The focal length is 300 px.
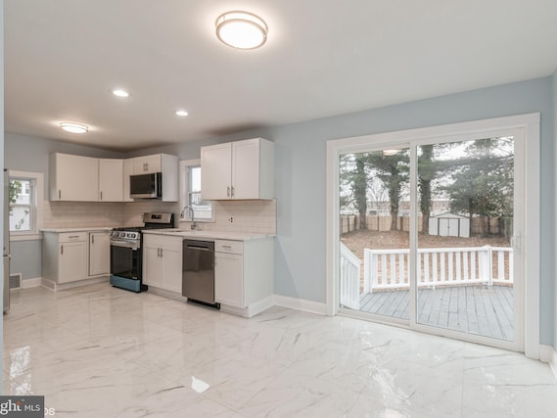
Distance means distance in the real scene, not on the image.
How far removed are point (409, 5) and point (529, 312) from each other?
268 cm

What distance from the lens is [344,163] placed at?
3751mm

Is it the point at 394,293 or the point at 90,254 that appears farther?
the point at 90,254

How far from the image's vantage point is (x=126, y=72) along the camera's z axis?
2641 millimetres

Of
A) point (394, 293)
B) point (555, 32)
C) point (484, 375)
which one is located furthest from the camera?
point (394, 293)

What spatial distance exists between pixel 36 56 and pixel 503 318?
4611 mm

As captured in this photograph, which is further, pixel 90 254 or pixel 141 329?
pixel 90 254

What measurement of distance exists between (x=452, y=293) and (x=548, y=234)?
1021mm

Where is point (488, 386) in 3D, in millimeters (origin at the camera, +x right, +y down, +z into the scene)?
(1558, 1309, 2156)

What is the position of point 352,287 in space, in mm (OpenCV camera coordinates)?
(946, 990, 3757)

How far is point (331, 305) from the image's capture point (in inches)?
144

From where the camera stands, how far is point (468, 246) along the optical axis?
298 centimetres

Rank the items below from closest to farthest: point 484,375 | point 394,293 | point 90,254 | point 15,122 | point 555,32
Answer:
1. point 555,32
2. point 484,375
3. point 394,293
4. point 15,122
5. point 90,254

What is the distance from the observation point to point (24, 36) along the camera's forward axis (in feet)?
6.91

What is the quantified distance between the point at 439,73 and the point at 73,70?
3110 millimetres

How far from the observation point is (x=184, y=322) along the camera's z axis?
349 centimetres

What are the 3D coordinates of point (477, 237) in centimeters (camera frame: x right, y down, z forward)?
(200, 28, 293)

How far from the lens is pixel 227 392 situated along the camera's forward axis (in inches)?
84.7

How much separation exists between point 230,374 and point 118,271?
3.46 metres

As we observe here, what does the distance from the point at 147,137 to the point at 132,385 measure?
12.6 ft

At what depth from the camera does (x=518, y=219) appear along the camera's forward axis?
267cm

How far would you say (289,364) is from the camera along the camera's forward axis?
8.25 ft

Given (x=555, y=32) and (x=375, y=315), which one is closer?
(x=555, y=32)
